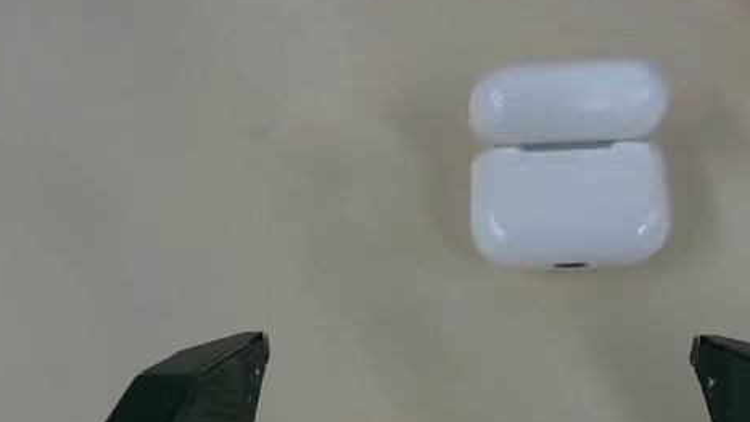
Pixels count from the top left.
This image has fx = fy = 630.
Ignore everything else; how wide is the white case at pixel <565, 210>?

Around 3.2 cm across.

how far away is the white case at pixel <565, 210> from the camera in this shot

16.6 cm, roughly.

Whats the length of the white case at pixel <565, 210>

Approximately 5.2 cm.

